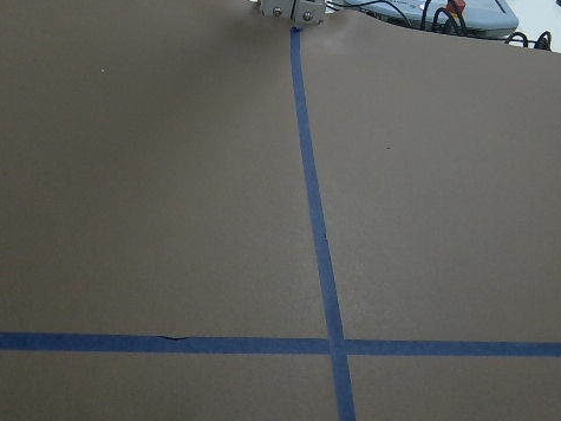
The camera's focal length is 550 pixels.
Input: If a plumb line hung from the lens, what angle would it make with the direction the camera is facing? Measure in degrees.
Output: 42 degrees
